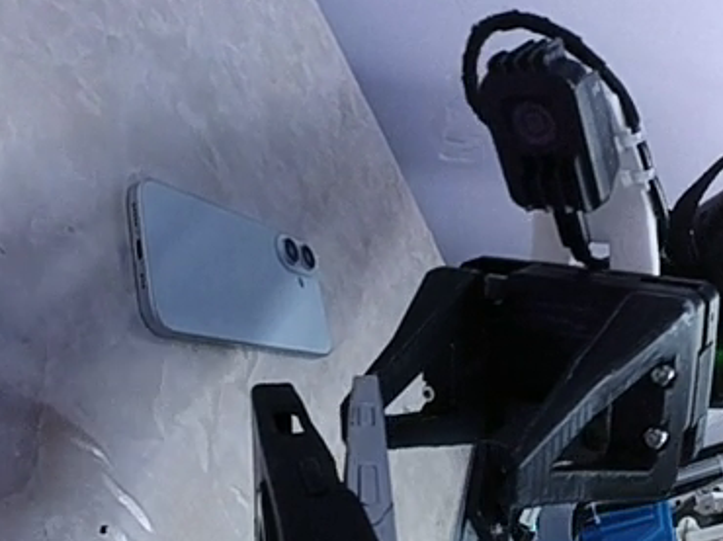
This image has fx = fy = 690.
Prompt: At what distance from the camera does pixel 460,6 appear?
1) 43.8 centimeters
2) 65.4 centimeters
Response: 2) 65.4 centimeters

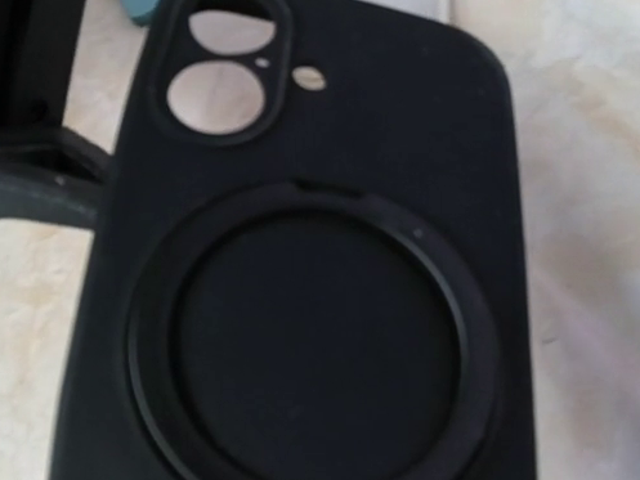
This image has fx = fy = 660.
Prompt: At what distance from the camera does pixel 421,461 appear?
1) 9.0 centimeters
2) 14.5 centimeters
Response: 1) 9.0 centimeters

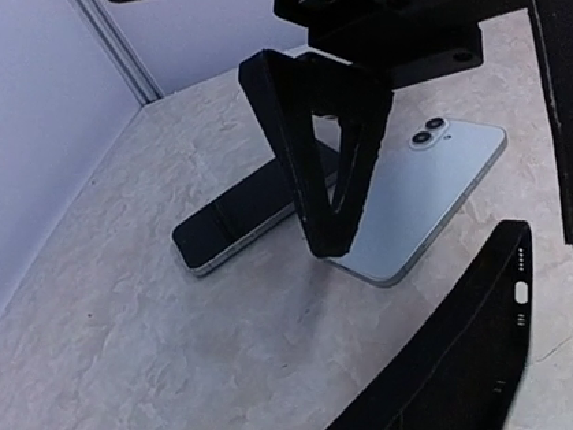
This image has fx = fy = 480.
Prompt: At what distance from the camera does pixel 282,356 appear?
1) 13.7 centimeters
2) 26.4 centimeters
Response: 2) 26.4 centimeters

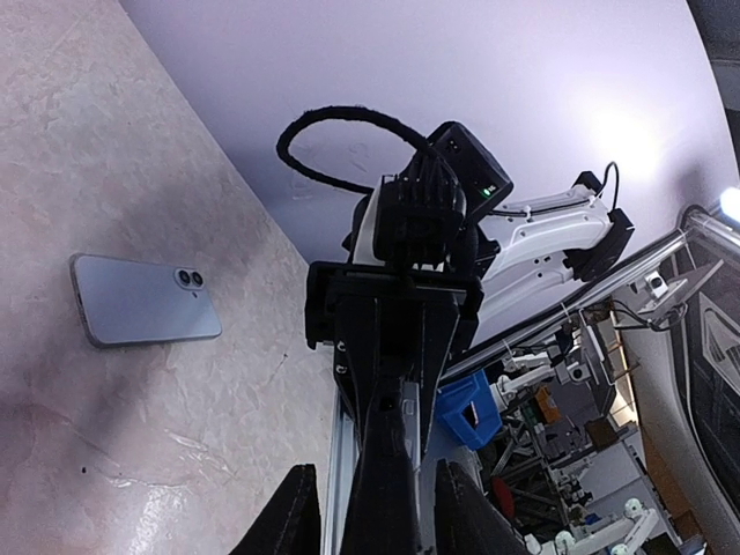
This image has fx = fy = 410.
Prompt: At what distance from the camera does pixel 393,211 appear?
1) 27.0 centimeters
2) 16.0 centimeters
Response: 2) 16.0 centimeters

